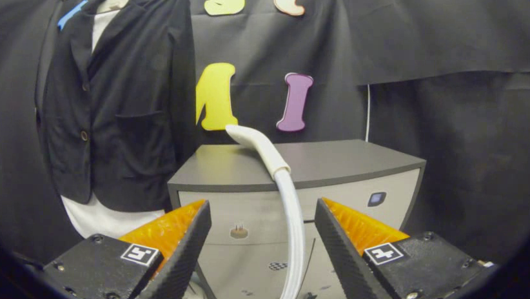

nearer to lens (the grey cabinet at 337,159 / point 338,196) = point 338,196
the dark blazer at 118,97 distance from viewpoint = 13.6 inches
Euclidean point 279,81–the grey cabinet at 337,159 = 24.3 inches
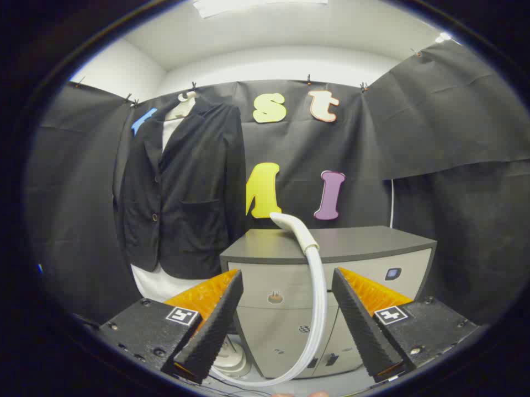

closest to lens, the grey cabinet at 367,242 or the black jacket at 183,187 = the grey cabinet
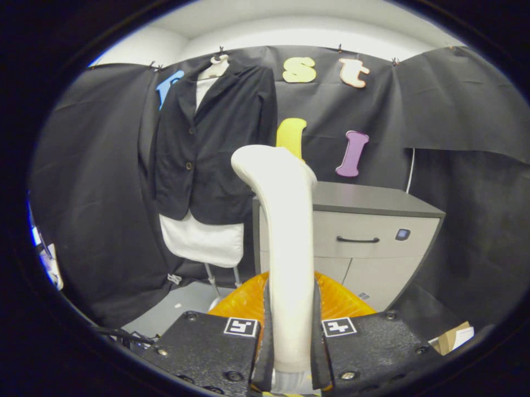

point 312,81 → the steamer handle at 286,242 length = 43.6 inches
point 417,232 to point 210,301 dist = 54.4 inches
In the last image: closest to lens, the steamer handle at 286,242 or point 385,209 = the steamer handle at 286,242
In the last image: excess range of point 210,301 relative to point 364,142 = 8.3 inches
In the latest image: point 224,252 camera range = 21.7 inches
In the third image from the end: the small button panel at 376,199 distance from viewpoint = 14.5 inches
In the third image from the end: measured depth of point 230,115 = 34.7 inches
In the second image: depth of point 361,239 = 16.4 inches
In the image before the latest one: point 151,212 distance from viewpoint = 17.6 inches
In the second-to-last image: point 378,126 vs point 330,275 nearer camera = point 330,275
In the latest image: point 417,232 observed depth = 13.6 inches
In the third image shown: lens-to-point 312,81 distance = 31.7 inches
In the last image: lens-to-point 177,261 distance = 52.6 inches
